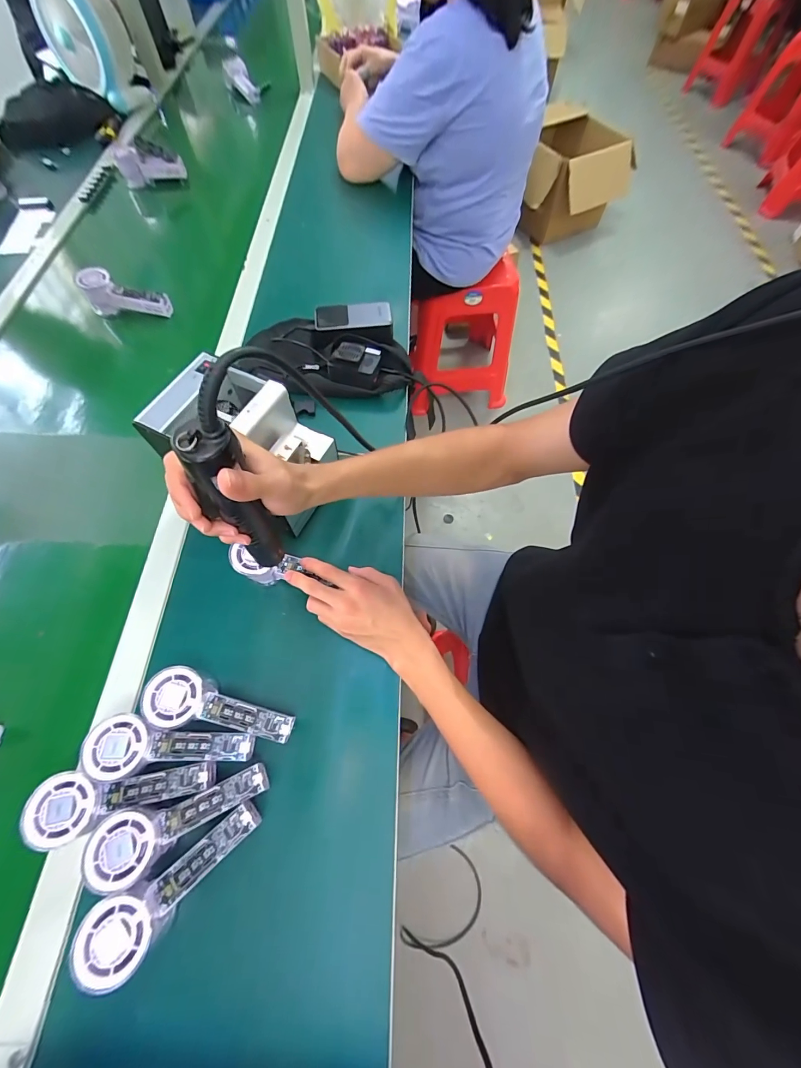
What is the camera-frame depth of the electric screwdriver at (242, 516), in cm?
32.0
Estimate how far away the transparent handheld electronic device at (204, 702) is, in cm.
40.3
